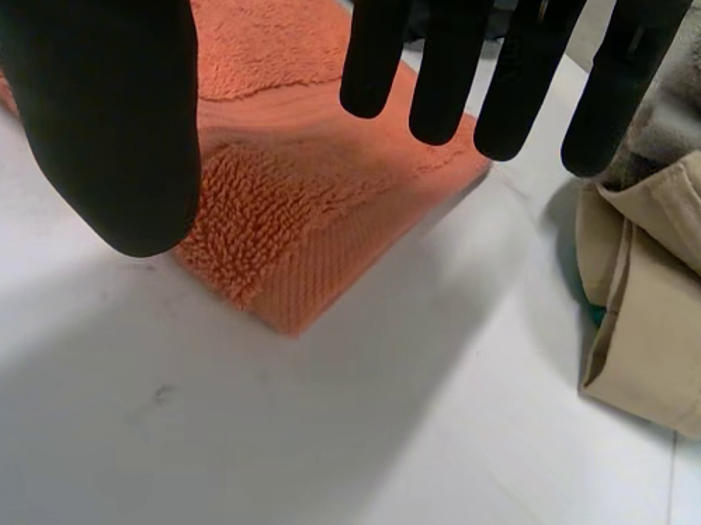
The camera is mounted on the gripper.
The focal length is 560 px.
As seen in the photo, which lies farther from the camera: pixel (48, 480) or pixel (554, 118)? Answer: Pixel (554, 118).
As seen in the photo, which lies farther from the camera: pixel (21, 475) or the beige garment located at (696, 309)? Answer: The beige garment located at (696, 309).
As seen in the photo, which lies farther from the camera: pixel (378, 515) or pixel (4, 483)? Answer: Pixel (378, 515).
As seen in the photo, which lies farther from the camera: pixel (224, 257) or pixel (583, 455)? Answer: Pixel (583, 455).
